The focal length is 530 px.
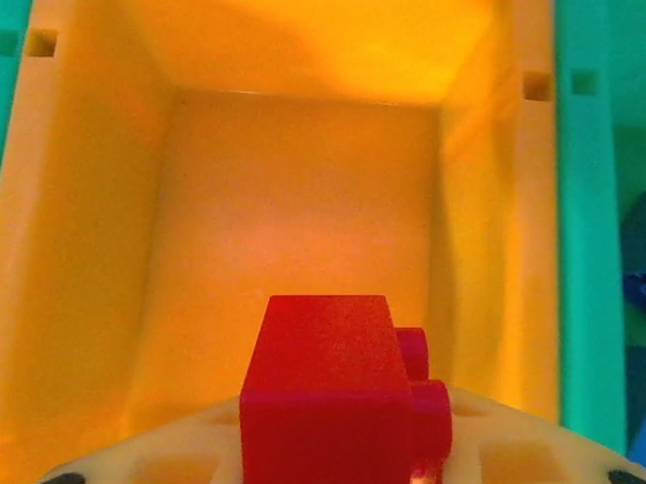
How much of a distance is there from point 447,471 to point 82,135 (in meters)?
0.109

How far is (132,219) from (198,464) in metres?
0.110

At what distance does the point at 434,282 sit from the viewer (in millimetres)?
178

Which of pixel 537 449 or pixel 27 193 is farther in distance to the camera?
pixel 27 193

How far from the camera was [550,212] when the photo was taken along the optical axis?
113 mm

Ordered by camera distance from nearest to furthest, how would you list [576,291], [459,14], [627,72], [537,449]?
[537,449] < [576,291] < [459,14] < [627,72]

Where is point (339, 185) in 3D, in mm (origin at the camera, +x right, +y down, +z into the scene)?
(6, -20, 189)

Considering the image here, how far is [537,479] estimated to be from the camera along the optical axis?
2.53 inches

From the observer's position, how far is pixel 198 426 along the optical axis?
0.077 meters

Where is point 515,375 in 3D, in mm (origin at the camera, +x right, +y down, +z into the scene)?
(40, 28, 111)

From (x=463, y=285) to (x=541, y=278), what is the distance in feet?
0.125

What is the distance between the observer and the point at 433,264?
0.596 feet

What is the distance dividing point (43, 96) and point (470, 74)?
0.364 ft

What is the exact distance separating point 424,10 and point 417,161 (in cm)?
6.6

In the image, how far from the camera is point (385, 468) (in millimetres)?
56

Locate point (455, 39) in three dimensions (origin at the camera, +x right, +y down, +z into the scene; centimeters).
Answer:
(3.7, -5.6, 14.4)

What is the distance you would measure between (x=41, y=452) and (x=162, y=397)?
58mm

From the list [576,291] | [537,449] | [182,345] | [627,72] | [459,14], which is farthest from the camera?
[182,345]

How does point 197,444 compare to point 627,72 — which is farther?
point 627,72

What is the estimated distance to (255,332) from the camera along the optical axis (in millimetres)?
182

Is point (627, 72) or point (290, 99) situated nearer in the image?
point (627, 72)

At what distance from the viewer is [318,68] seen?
0.168m

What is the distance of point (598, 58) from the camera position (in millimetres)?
116
